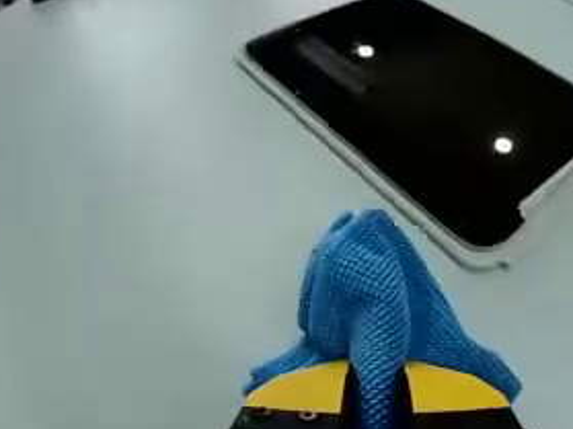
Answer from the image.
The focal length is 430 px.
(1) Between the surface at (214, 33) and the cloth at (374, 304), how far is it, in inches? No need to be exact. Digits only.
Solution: 12
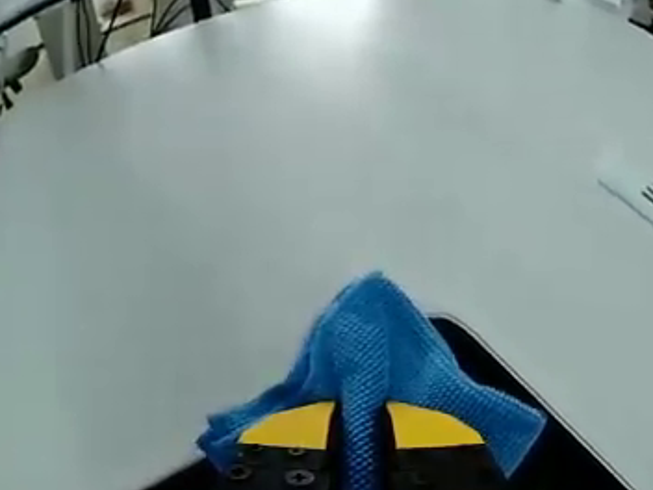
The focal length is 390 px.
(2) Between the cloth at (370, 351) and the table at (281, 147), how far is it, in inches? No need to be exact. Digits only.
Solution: 6
